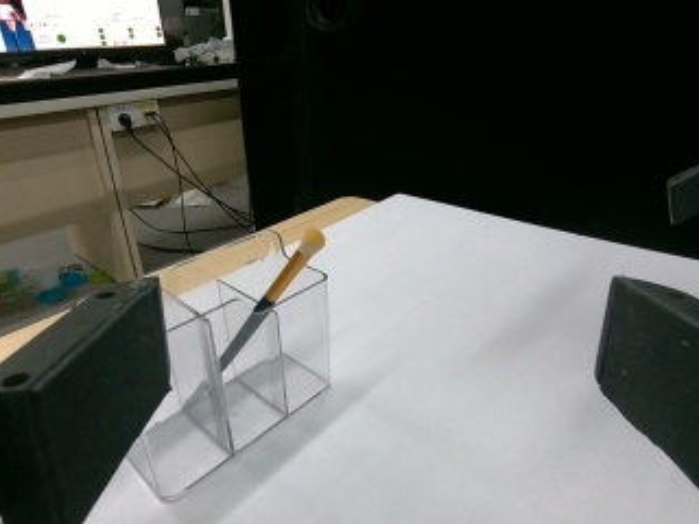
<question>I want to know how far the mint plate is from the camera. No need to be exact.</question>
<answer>No mint plate in view, so I can't say.</answer>
<question>Say the depth of point [499, 343]. No need to be exact.</question>
<answer>approx. 0.37 m</answer>
<question>For the log: distance between point [171, 234] and point [188, 391]? No need to be exact.</question>
<answer>approx. 2.14 m</answer>
<question>If I'm looking through this camera, how far away is the thin brush? No need to be exact.</question>
<answer>approx. 0.26 m</answer>
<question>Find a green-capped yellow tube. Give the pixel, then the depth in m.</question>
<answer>I don't see a green-capped yellow tube.</answer>
